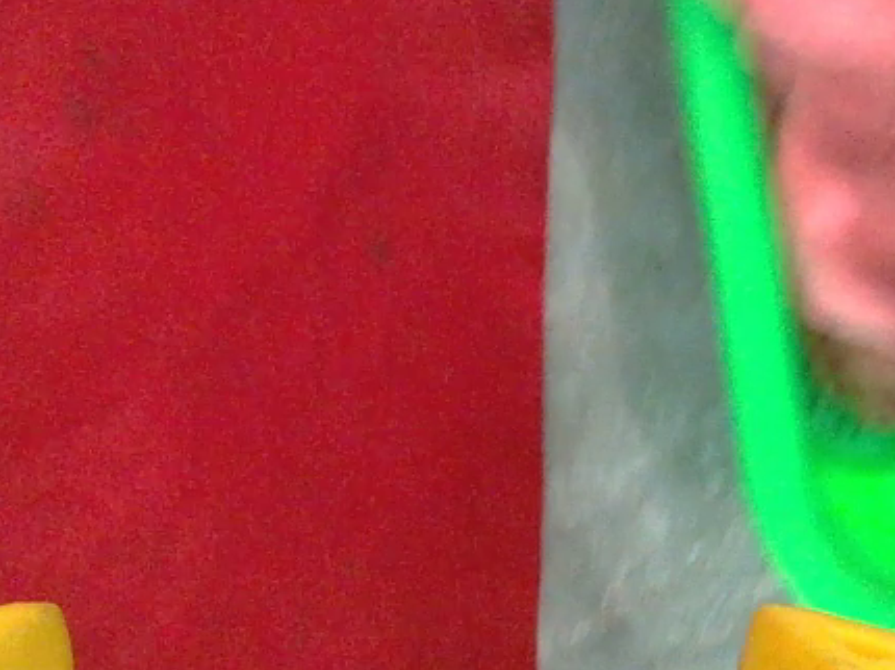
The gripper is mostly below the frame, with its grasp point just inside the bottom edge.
**Question:** In this picture, the pink tee at (852, 96) is left of the gripper or right?
**Answer:** right

**Question:** Quick one: in the hand's frame, is the pink tee at (852, 96) up or down from the tool line, and how far (m)?
**Answer:** up by 0.043

**Question:** How far past the fingertips, in the pointing direction, is the pink tee at (852, 96) (m)?
**Answer:** 0.112

